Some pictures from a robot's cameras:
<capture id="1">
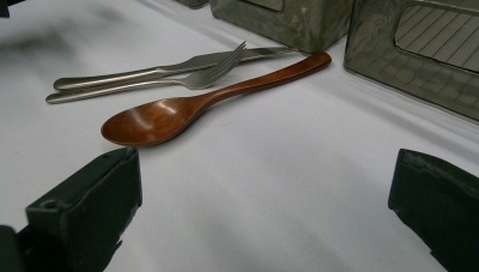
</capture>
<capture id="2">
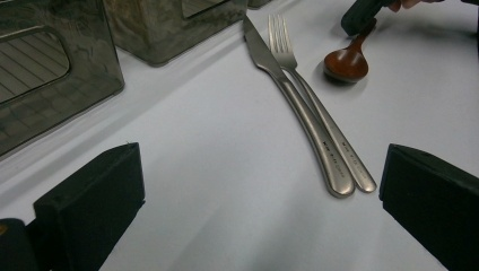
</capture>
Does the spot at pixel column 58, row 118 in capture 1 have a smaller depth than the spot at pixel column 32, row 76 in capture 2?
no
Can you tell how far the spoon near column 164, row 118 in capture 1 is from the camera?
18.7 cm
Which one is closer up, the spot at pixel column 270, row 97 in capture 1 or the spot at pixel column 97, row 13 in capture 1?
the spot at pixel column 270, row 97 in capture 1
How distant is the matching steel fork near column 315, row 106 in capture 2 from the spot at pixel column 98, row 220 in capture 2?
17.3 cm
